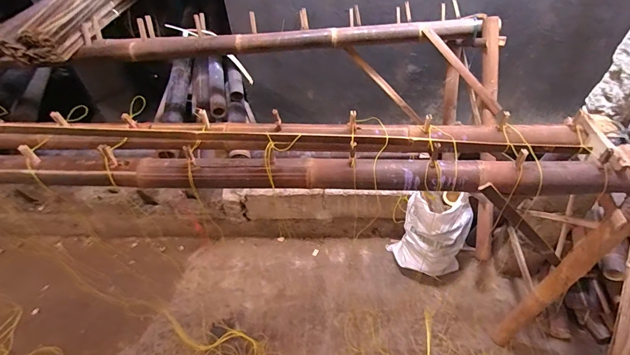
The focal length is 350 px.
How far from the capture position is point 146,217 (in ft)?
5.316

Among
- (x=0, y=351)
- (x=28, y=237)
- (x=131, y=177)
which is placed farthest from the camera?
(x=28, y=237)

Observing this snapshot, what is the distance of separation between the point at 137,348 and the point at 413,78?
161.8 cm

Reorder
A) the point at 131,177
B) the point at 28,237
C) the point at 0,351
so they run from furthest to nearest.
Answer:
the point at 28,237 → the point at 0,351 → the point at 131,177

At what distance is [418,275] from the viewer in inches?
61.05

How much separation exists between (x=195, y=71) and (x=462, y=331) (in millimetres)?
1678

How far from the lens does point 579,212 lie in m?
1.180

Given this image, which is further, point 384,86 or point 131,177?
point 384,86

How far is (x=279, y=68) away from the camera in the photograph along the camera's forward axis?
158.4 cm

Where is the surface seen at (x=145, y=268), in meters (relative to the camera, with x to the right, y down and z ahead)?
(-0.788, 0.419, 1.730)

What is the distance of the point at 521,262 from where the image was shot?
131.4 cm

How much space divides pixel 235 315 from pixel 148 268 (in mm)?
512

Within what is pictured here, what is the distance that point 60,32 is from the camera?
1124 mm

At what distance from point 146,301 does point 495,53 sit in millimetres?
1632

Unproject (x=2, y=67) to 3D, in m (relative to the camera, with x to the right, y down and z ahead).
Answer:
(-1.148, -0.411, 1.345)

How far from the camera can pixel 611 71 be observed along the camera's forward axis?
892mm

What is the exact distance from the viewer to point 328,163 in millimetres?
798

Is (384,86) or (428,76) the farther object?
(428,76)

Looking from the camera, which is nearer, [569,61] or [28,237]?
[569,61]

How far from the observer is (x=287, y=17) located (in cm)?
144.3

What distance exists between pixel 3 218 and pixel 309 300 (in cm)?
136.1

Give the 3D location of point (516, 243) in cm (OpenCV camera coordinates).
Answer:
(77.3, 24.8, 132.6)

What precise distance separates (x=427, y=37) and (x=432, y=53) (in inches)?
15.61
